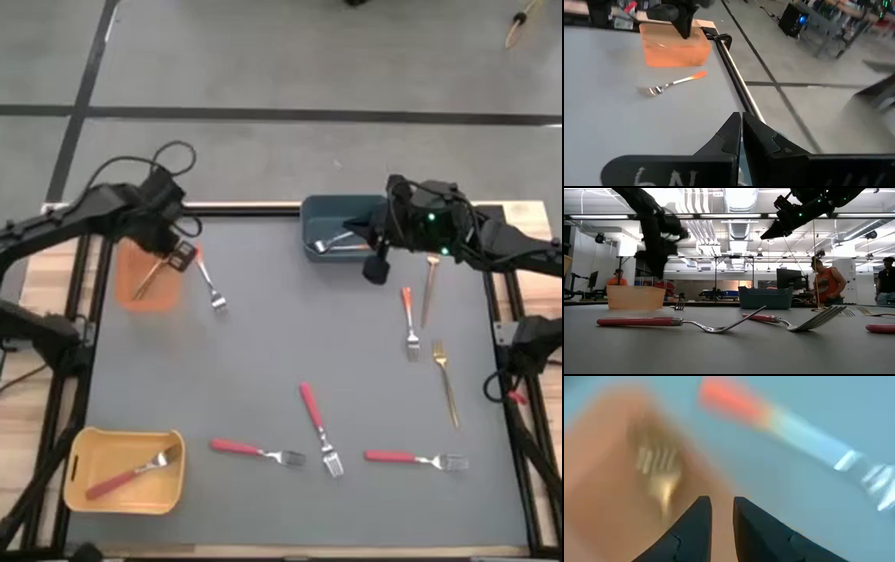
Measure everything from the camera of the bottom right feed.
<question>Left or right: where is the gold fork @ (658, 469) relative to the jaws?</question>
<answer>Left</answer>
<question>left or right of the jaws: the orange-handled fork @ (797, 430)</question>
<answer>Right</answer>
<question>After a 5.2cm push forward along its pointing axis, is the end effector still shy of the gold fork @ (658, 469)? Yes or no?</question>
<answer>Yes</answer>
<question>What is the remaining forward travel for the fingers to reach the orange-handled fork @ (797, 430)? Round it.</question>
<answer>9cm</answer>
